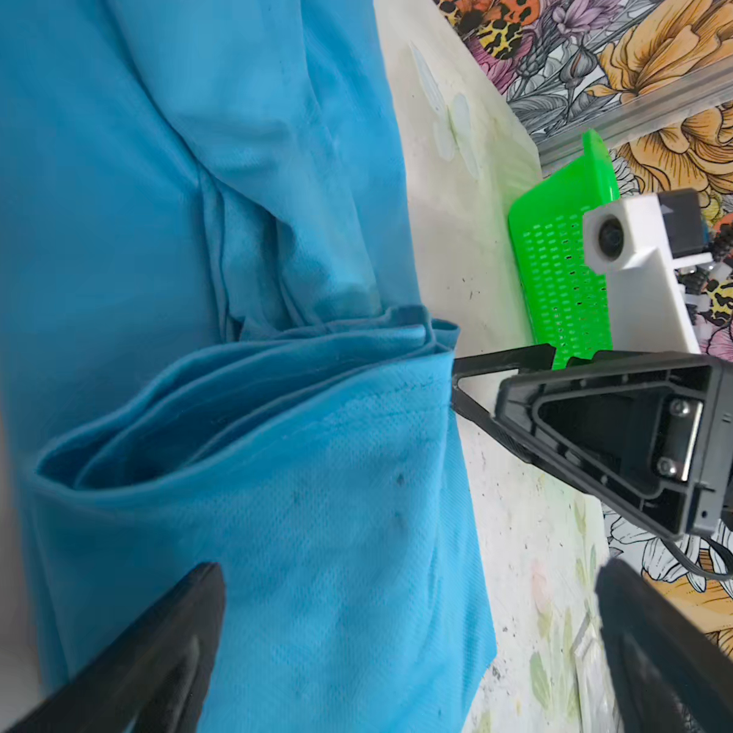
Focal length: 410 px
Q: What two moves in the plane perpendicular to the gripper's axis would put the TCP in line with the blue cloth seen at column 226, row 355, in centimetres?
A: 5.0 centimetres to the left; 3.9 centimetres up.
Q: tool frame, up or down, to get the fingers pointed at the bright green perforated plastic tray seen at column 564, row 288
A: Down.
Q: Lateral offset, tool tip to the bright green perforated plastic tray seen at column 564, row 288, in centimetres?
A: 14.8 centimetres to the right.
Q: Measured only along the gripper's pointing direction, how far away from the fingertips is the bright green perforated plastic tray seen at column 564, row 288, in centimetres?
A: 32.9 centimetres.
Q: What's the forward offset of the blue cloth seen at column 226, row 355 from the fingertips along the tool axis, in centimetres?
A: 3.4 centimetres.
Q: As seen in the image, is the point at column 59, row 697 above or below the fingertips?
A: Below.
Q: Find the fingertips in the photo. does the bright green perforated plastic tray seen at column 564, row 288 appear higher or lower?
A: Higher.
